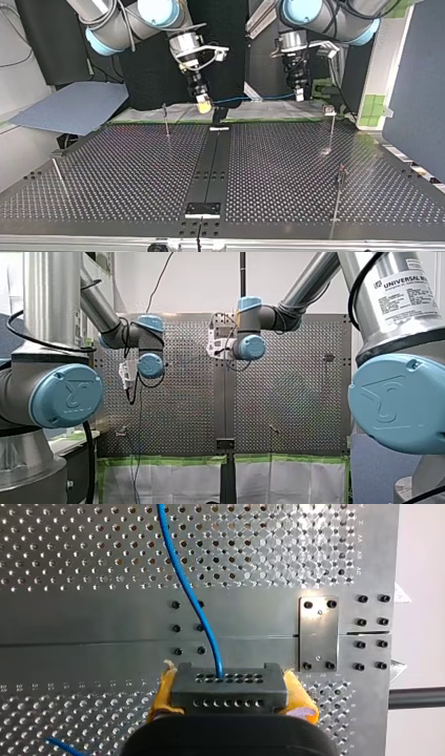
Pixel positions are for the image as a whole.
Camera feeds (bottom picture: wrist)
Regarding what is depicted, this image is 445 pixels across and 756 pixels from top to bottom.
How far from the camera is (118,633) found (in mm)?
405

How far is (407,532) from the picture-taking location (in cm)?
40.7

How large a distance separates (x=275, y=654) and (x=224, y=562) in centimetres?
13.7

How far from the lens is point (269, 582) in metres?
0.404

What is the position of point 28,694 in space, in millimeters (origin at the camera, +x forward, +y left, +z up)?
(412, 255, -72)

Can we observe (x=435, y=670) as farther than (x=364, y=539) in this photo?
Yes

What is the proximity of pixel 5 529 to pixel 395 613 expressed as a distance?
1.685 ft

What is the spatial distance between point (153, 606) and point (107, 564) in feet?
0.246

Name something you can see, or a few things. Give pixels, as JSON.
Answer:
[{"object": "connector", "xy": [225, 686]}]

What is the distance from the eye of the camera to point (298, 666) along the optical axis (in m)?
0.423

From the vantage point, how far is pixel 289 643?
16.42 inches

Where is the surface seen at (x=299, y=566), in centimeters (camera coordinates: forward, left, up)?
(40.2, -9.6, 9.2)

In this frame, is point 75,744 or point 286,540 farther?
point 75,744

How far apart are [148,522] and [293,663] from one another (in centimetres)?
25.6

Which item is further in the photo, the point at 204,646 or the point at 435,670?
the point at 435,670

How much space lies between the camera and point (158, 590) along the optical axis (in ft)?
1.309

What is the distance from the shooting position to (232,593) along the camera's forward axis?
404 mm

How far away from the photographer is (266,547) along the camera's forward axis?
39.7cm
